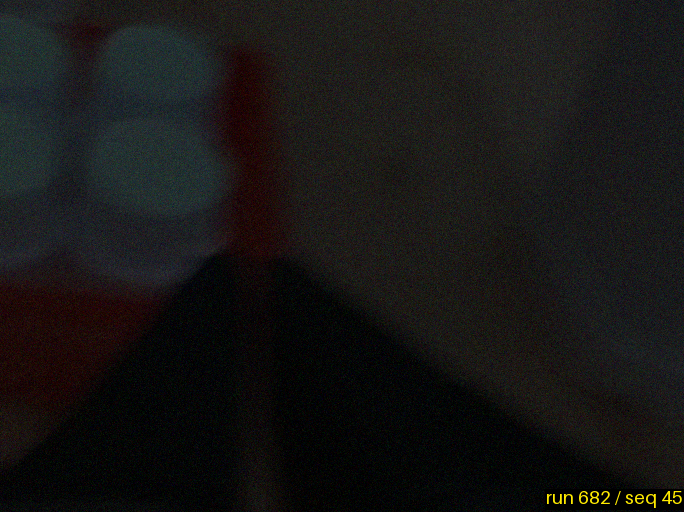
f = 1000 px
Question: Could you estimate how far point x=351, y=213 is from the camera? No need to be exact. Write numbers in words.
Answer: thirty-six centimetres

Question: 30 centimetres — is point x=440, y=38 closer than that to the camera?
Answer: no

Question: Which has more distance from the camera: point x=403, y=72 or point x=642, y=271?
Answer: point x=403, y=72

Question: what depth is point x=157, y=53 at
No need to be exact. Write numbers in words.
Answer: twenty-seven centimetres

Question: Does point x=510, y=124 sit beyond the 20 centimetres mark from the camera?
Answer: yes

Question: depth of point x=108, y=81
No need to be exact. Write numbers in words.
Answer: twenty-six centimetres

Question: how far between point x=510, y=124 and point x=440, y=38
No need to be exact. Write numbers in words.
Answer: six centimetres

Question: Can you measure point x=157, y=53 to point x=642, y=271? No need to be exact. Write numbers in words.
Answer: fifteen centimetres

